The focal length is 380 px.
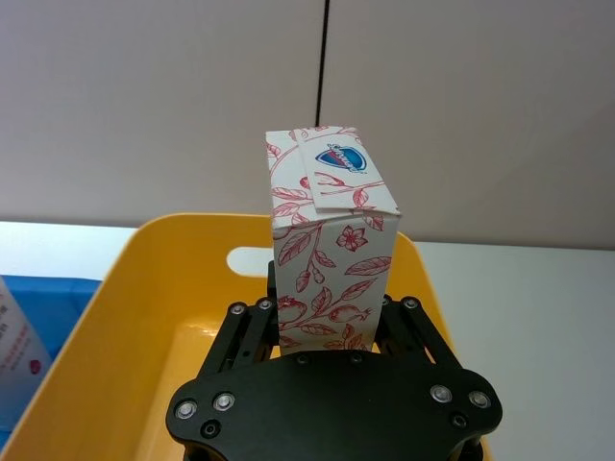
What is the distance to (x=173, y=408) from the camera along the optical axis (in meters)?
0.103

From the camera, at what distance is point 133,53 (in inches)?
13.09

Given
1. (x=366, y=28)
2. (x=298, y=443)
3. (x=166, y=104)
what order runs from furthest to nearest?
(x=166, y=104) → (x=366, y=28) → (x=298, y=443)

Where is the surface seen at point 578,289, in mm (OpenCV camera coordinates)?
(284, 64, 395)

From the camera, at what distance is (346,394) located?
4.08 inches

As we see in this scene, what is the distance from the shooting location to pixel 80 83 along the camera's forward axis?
34.7cm

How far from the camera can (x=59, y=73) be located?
34.1cm

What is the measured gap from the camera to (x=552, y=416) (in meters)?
0.282

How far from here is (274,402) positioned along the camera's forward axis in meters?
0.102

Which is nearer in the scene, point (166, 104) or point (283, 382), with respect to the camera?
point (283, 382)

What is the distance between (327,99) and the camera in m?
0.366

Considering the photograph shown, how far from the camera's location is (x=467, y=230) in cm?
46.9

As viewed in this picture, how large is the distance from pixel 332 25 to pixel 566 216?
360 mm

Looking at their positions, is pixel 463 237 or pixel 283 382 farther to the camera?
pixel 463 237

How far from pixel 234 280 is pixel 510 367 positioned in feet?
0.779

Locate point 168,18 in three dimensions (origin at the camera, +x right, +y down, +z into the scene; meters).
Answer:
(-0.119, -0.178, 0.317)

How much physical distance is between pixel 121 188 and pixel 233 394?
1.233 feet

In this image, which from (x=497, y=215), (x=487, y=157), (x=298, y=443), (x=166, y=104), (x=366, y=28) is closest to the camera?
(x=298, y=443)

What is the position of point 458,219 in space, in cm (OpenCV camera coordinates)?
(18.2, -1.1, 45.9)

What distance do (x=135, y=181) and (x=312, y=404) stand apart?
380 mm

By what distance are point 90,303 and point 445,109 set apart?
34.4 centimetres

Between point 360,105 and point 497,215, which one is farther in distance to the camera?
point 497,215

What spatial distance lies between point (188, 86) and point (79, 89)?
10.3 cm
